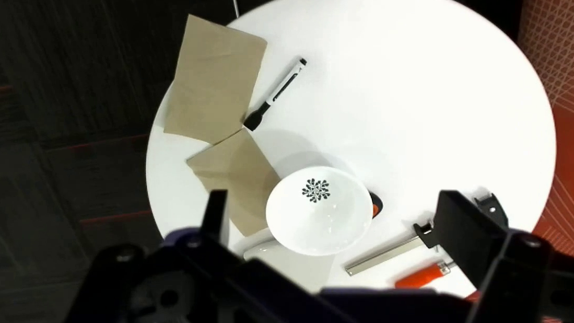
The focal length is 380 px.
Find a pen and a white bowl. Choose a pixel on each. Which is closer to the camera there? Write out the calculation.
Pen: at (252, 120), depth ≈ 52.1 cm
White bowl: at (319, 200), depth ≈ 59.0 cm
Compare the depths: 52.1 < 59.0
Closer to the camera: pen
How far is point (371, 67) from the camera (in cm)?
50.3
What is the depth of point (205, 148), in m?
0.556
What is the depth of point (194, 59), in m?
0.490
